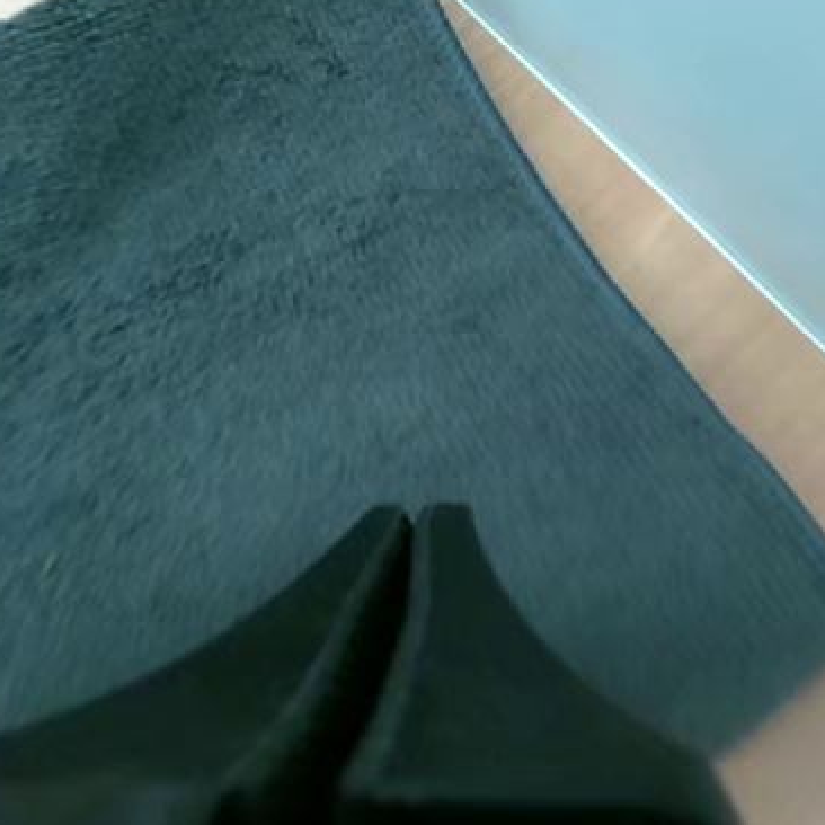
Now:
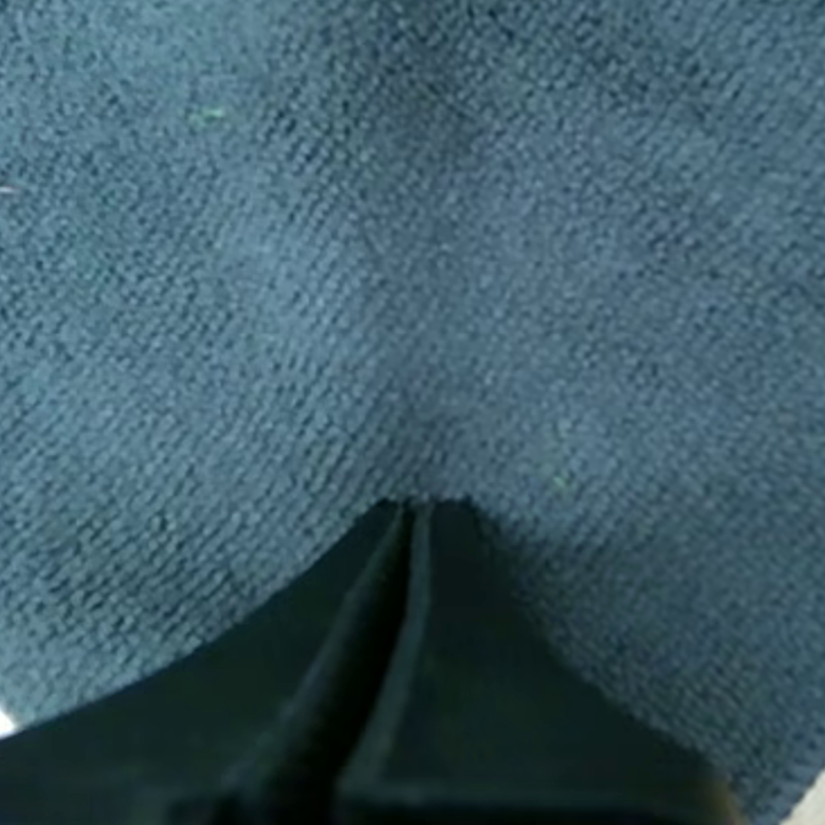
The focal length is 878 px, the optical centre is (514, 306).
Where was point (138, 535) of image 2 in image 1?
out of view
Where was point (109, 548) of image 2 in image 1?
out of view
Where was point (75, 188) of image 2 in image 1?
out of view
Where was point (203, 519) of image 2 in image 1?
out of view
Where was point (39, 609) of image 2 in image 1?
out of view
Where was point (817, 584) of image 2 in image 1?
moved
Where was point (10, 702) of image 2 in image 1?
out of view
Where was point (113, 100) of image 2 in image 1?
out of view
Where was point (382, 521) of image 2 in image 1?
on the gripper
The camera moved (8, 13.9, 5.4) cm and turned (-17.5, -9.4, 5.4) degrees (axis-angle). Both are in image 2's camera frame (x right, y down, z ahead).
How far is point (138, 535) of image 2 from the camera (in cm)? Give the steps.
In image 1: out of view, so can't triangulate
Depth by eye: about 11.9 cm
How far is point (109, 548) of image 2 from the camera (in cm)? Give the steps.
In image 1: out of view, so can't triangulate
Depth by eye: about 11.9 cm
